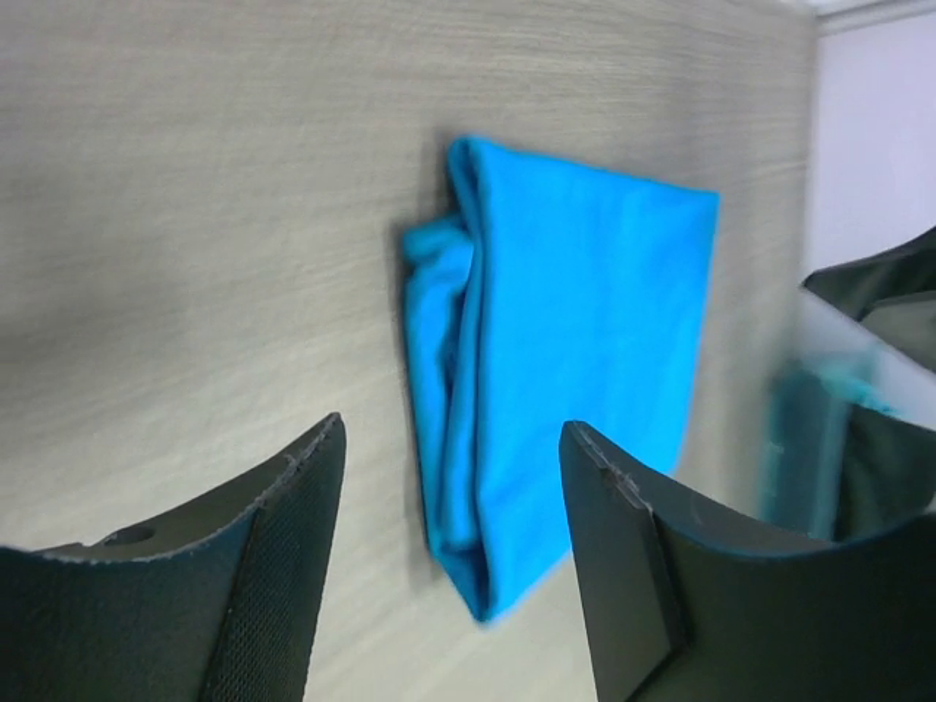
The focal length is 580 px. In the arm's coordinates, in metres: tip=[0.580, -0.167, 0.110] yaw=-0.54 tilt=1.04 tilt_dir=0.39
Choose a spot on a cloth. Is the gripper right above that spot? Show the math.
Cloth: pixel (553, 306)
Spot straight below the gripper: (287, 385)
Error right in the image ≈ 0.143 m
Error up in the image ≈ 0.026 m
Image right, in the arm's axes = (cos(yaw), sin(yaw)) = (cos(-0.54), sin(-0.54)) = (0.858, -0.514)
Image up, in the arm's axes = (-sin(yaw), cos(yaw)) = (0.514, 0.858)
Move = error right · image right + error up · image up = 0.143 · (0.858, -0.514) + 0.026 · (0.514, 0.858) = (0.136, -0.051) m
Target = tip + move = (0.580, -0.167) + (0.136, -0.051) = (0.716, -0.218) m
Distance to move = √(0.136² + (-0.051)²) = 0.145 m
Lined up (within 0.02 m)? 0.145 ≥ 0.02, so no
